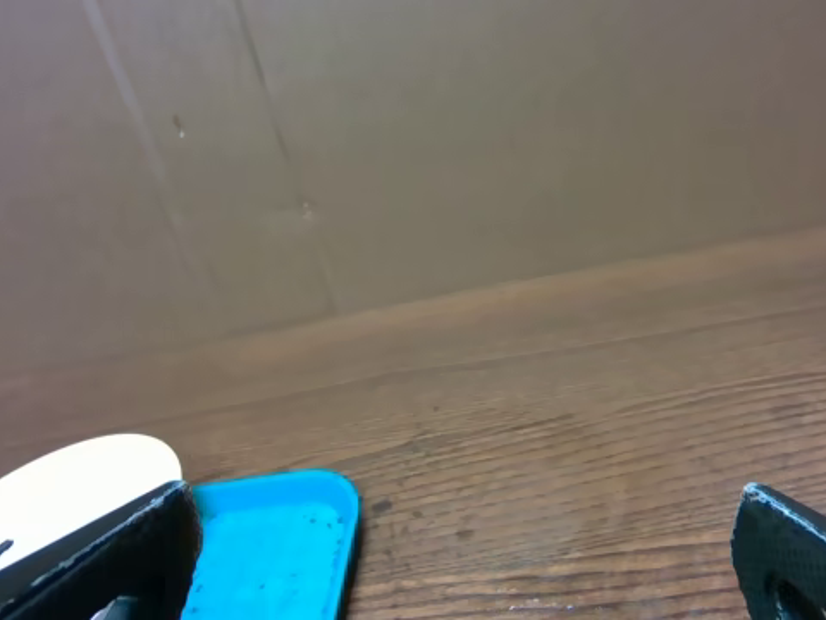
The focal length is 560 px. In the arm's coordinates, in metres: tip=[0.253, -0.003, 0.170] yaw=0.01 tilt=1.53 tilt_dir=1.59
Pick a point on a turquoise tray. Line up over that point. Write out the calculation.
Turquoise tray: at (283, 517)
Spot straight below the gripper: below the picture
Offset right in the picture ≈ -0.157 m
Offset up in the picture ≈ 0.189 m
Picture right, in the arm's axes = (cos(yaw), sin(yaw)) = (cos(0.01), sin(0.01)) = (1.000, 0.010)
Picture up, in the arm's axes = (-sin(yaw), cos(yaw)) = (-0.010, 1.000)
Move = offset right * picture right + offset up * picture up = -0.157 * (1.000, 0.010) + 0.189 * (-0.010, 1.000) = (-0.159, 0.187) m
Target = tip + move = (0.253, -0.003) + (-0.159, 0.187) = (0.094, 0.184) m
Distance to move = sqrt((-0.159)^2 + 0.187^2) = 0.245 m
Lined up before the move (within 0.02 m)? 0.245 >= 0.02, so no
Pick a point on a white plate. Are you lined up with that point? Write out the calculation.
White plate: at (95, 474)
Spot straight below the gripper: below the picture
Offset right in the picture ≈ -0.311 m
Offset up in the picture ≈ 0.235 m
Picture right, in the arm's axes = (cos(yaw), sin(yaw)) = (cos(0.01), sin(0.01)) = (1.000, 0.010)
Picture up, in the arm's axes = (-sin(yaw), cos(yaw)) = (-0.010, 1.000)
Move = offset right * picture right + offset up * picture up = -0.311 * (1.000, 0.010) + 0.235 * (-0.010, 1.000) = (-0.313, 0.232) m
Target = tip + move = (0.253, -0.003) + (-0.313, 0.232) = (-0.060, 0.229) m
Distance to move = sqrt((-0.313)^2 + 0.232^2) = 0.390 m
Lined up (within 0.02 m)? 0.390 >= 0.02, so no
